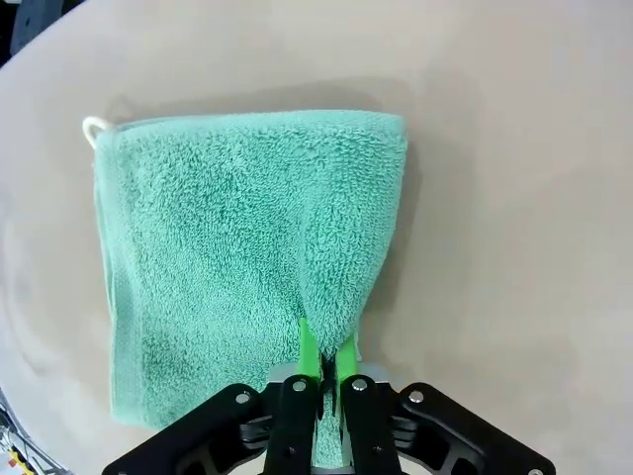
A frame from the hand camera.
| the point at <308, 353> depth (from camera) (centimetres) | 13 |
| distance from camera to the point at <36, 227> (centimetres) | 24 |
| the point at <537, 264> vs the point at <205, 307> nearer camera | point at <537, 264> |
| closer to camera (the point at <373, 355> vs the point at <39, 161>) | point at <373, 355> |
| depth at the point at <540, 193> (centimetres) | 13 |
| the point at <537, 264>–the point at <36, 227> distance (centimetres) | 35 |
